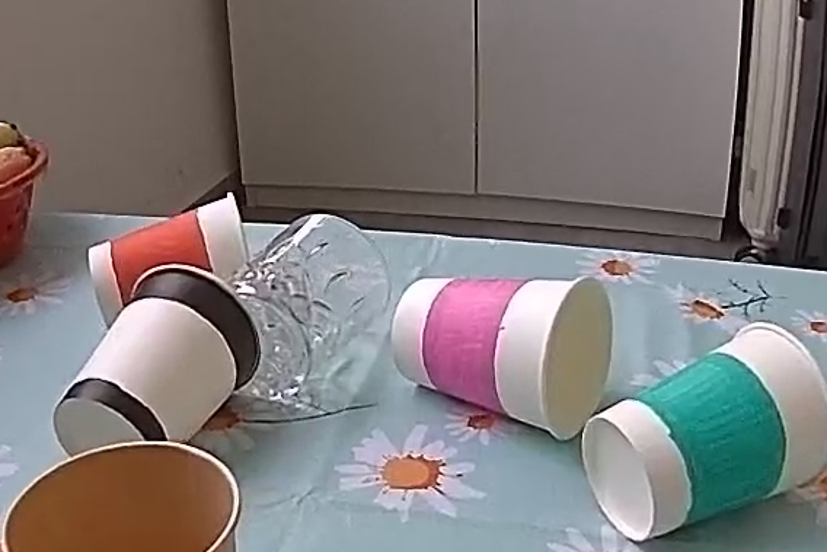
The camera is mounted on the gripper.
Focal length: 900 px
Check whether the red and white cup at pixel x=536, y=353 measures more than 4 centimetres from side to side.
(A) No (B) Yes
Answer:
(B) Yes
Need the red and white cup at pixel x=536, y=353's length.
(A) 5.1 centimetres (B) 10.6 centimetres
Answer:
(B) 10.6 centimetres
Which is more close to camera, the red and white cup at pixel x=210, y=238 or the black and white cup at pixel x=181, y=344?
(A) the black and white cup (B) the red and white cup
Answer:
(A) the black and white cup
